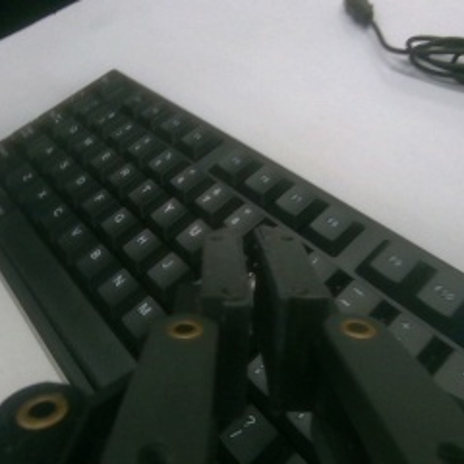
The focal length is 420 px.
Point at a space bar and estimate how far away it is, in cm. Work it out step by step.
Position in the image: (101, 354)
Opposite edges: (44, 314), (80, 290)
Apparent size = √((80 − 44)² + (314 − 290)²) = 43 px
Actual size ≈ 1.7 cm
Depth = focal length × actual size ÷ apparent size = 420 × 1.7 ÷ 43 = 16.6 cm
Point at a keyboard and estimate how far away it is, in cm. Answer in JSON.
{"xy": [95, 198], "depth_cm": 20.3}
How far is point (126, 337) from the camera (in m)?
0.158
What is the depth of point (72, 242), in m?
0.189
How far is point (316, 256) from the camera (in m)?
0.159
